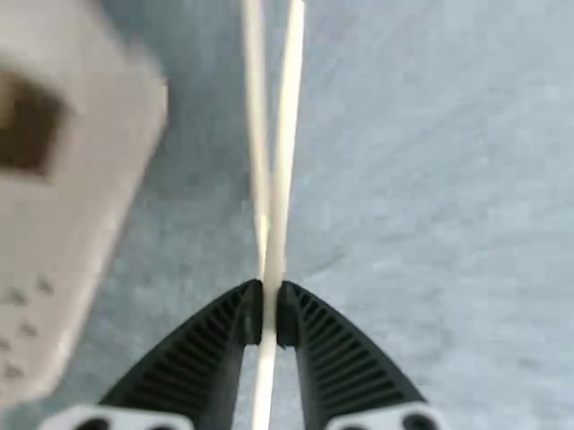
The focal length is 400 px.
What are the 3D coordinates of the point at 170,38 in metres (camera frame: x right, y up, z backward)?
(-0.050, 0.070, -0.160)

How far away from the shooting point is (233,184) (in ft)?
0.55

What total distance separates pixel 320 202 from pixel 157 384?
101 mm

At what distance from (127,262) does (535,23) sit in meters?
0.19

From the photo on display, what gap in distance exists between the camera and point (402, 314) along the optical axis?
17.3 cm

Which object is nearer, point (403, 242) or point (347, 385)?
point (347, 385)

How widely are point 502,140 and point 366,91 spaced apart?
0.06 meters

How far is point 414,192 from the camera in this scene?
6.66 inches

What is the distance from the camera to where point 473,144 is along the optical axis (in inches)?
6.62

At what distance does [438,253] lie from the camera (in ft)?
0.56

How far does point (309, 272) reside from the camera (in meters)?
0.17

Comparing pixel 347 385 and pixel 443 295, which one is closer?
pixel 347 385

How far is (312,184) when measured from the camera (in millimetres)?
167

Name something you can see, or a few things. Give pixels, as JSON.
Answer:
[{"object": "basket", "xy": [63, 225]}]

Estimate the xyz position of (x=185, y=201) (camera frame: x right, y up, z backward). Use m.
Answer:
(-0.047, 0.006, -0.166)

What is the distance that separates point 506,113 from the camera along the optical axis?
167mm

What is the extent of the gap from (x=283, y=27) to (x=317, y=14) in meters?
0.01
